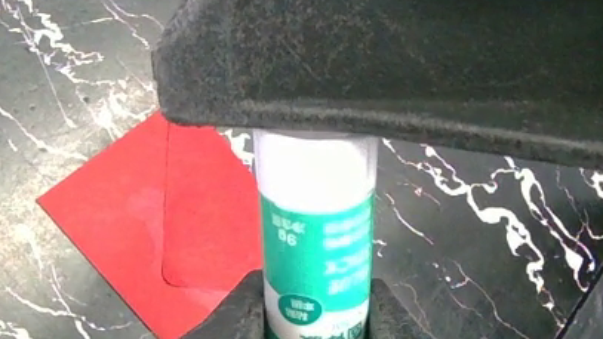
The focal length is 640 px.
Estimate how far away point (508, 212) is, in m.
0.496
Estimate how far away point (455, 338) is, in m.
0.460
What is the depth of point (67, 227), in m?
0.360
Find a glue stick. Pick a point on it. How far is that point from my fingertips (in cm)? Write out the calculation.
Where the fingertips would meet: pixel (316, 285), depth ≈ 14.9 cm
Glue stick: pixel (313, 166), depth ≈ 9.5 cm
Forward = object depth − fingertip depth = 9.5 − 14.9 = -5.4 cm
Right of the fingertips ≈ 0.0 cm
Down from the fingertips ≈ -2.4 cm
Total distance = √(forward² + right² + down²) = √((-5.4)² + 0.0² + (-2.4)²) = 5.9 cm
